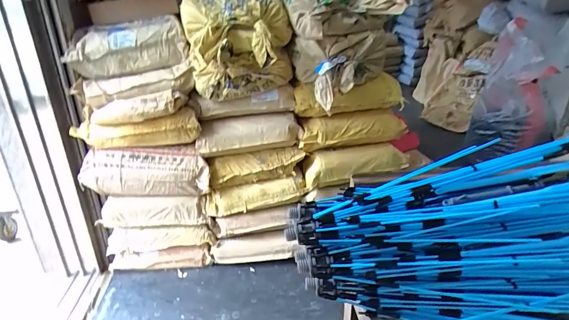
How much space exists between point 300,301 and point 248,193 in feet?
1.52

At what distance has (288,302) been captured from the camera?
138.6 cm

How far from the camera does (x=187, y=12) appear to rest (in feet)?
4.09

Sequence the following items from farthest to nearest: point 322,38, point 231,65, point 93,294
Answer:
point 93,294 → point 322,38 → point 231,65

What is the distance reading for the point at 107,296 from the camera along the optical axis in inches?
55.45

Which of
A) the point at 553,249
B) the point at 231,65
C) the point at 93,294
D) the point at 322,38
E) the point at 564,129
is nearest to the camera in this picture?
the point at 553,249

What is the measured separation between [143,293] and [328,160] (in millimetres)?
897

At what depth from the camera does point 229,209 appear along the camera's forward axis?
1.46 m

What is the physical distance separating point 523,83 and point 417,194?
2.09m

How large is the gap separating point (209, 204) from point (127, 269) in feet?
1.47

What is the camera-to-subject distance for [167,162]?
53.08 inches

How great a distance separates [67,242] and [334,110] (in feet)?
3.88

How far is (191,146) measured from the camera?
4.408ft

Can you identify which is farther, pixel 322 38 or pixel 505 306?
pixel 322 38

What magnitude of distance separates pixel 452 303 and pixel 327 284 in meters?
0.12

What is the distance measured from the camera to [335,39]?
51.84 inches

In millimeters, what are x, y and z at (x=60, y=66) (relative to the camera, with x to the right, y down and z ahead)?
(-739, -309, 1186)

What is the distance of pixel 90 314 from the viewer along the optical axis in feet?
4.24

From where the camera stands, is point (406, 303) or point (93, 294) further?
point (93, 294)

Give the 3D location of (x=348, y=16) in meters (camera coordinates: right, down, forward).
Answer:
(0.229, -0.509, 1.275)

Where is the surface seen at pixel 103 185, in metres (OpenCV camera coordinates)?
(-0.665, 0.094, 1.324)

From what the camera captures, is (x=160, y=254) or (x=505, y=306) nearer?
(x=505, y=306)

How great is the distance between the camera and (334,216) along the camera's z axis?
14.38 inches
